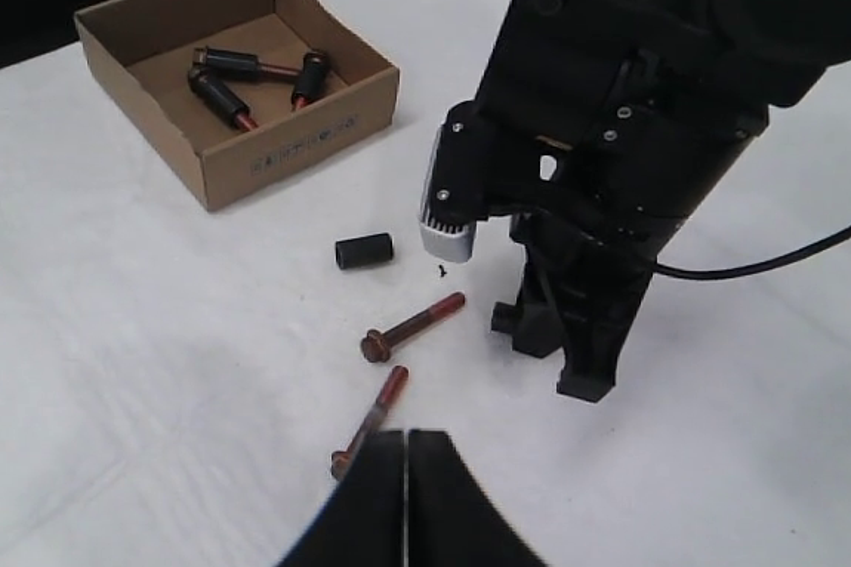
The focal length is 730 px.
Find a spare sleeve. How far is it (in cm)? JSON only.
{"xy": [363, 252], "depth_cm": 43.7}
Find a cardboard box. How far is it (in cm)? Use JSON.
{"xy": [301, 135], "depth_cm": 45.5}
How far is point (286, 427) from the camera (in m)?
0.386
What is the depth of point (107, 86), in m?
0.485
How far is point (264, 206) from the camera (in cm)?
46.3
